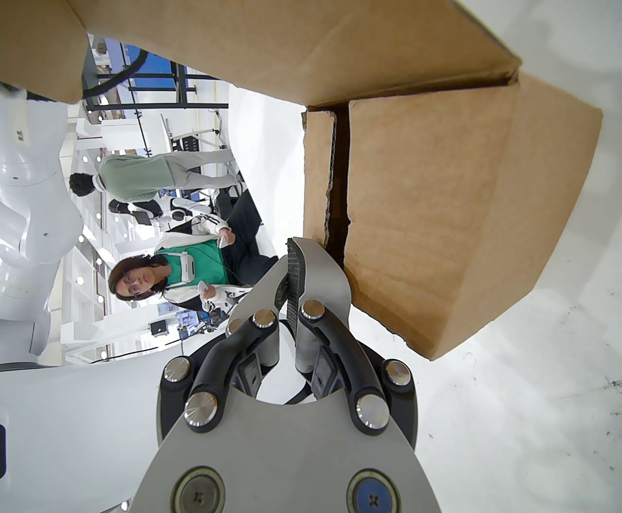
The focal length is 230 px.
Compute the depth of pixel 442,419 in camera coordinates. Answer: 16.8 cm
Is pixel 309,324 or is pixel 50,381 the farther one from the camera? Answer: pixel 50,381
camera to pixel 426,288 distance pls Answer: 7.0 cm
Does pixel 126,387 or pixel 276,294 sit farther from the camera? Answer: pixel 126,387
